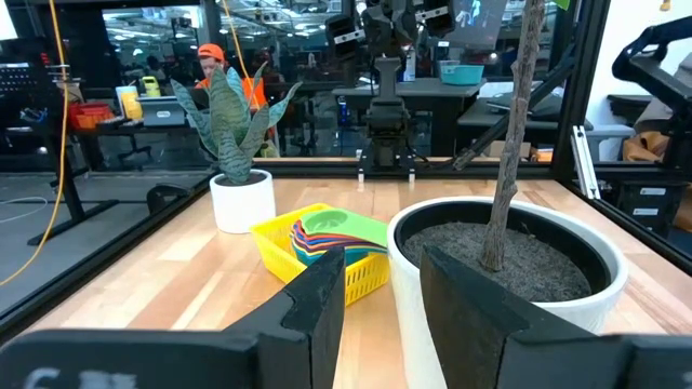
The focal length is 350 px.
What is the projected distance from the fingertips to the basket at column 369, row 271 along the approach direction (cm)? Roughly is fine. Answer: 22 centimeters.
